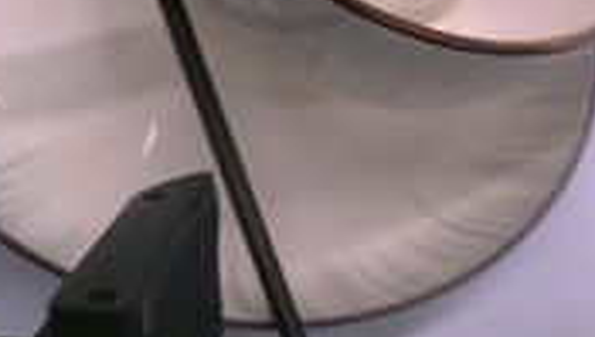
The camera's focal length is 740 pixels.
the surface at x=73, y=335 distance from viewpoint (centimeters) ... 7.2
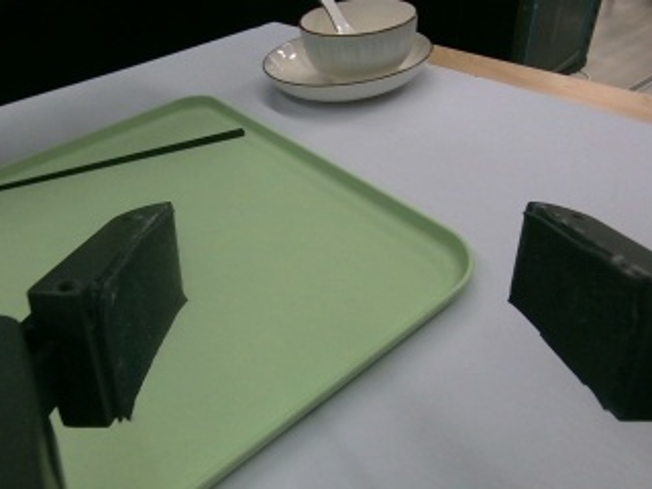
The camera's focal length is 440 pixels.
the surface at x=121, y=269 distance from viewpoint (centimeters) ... 7.3
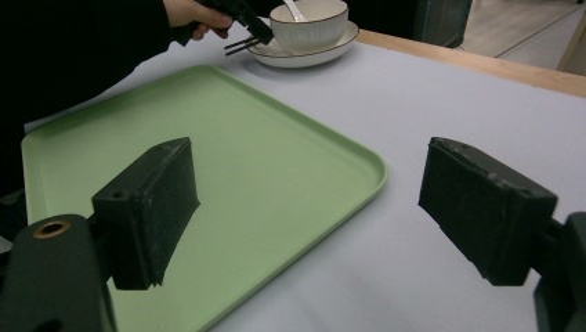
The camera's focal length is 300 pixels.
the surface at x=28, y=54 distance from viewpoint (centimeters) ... 33.8
